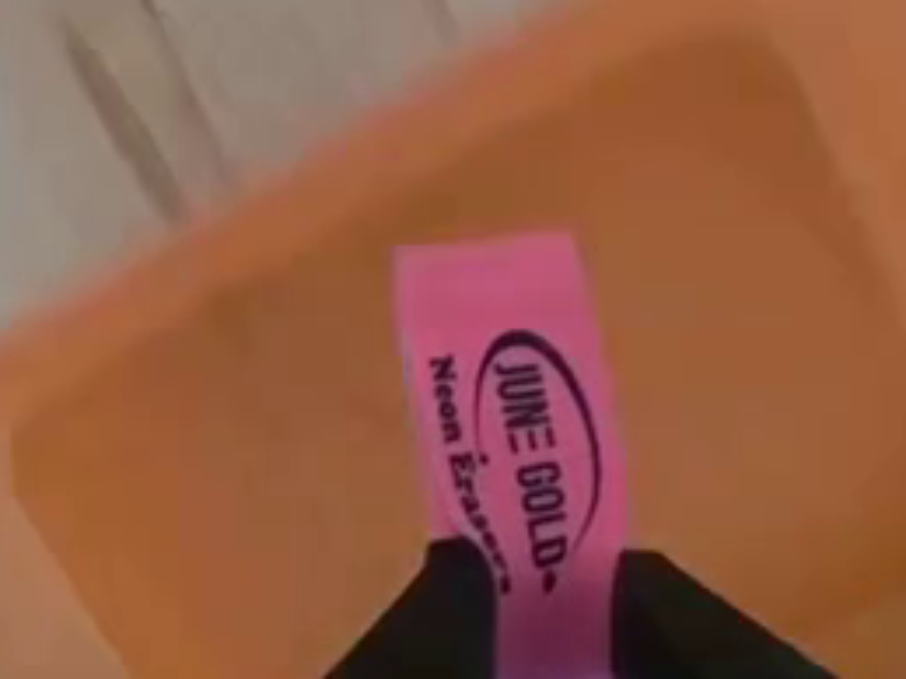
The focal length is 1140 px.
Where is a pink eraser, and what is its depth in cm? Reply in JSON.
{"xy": [508, 379], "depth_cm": 10.7}
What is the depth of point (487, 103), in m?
0.19
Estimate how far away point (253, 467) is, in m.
0.21
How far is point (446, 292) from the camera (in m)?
0.11
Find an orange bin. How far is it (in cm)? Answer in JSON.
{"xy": [43, 586], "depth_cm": 22.9}
